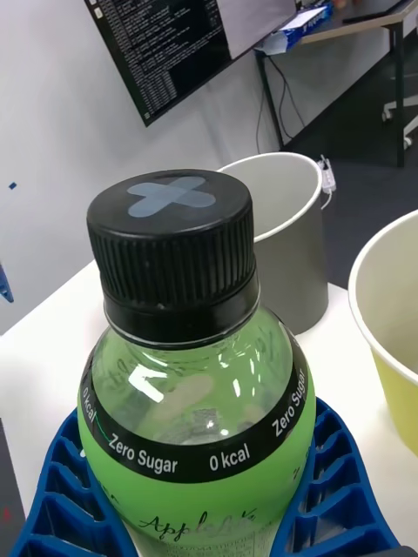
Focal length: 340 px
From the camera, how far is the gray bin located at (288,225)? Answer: 38.5 cm.
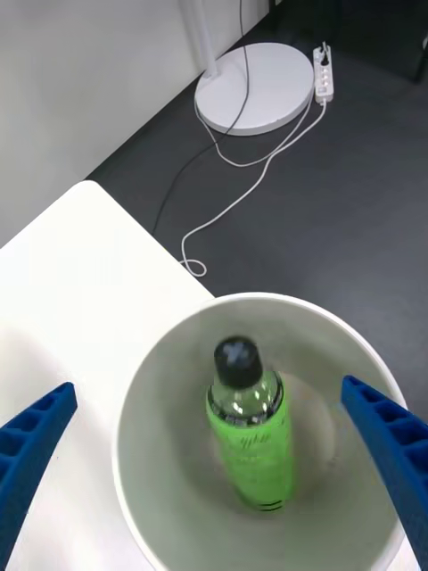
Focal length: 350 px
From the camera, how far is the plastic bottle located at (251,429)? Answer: 28.3 cm.
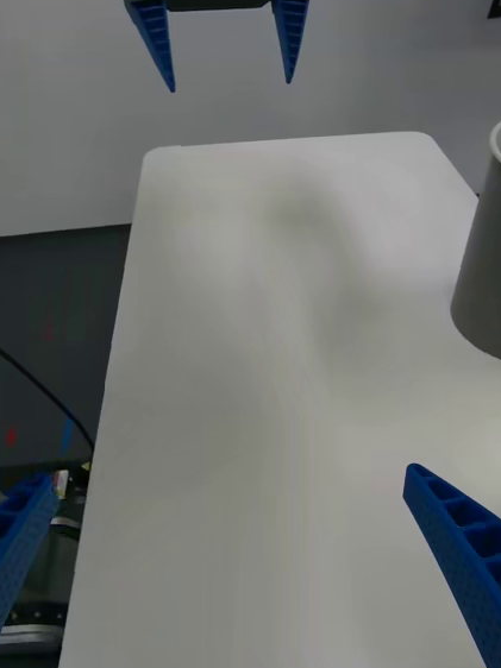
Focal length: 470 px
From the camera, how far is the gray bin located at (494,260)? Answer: 50.9 cm.
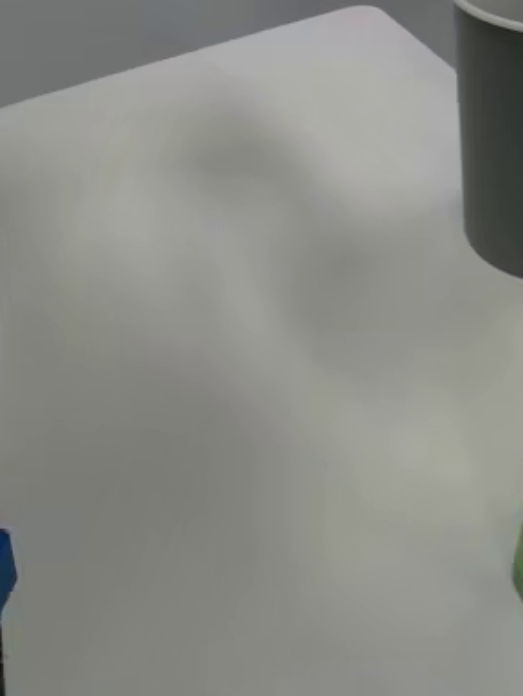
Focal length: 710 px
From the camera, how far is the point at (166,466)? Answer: 52.6 cm.
